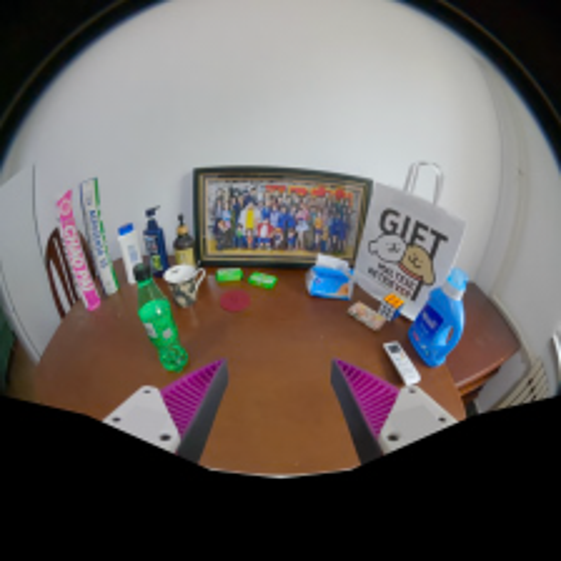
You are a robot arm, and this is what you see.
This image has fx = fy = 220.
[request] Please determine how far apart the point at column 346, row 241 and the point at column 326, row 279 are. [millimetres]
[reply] 216 mm
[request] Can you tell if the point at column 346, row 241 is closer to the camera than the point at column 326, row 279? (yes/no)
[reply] no
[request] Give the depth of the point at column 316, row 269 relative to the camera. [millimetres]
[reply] 642 mm
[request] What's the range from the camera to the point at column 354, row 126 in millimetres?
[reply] 617 mm
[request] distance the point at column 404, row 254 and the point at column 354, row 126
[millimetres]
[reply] 495 mm
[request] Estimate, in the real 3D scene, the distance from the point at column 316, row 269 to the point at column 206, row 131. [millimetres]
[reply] 607 mm
